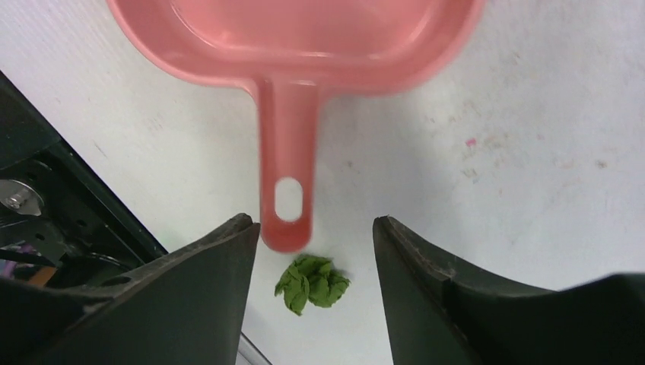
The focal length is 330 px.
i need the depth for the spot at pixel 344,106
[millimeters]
171

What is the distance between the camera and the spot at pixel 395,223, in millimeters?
127

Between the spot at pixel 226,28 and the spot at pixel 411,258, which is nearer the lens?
spot at pixel 411,258

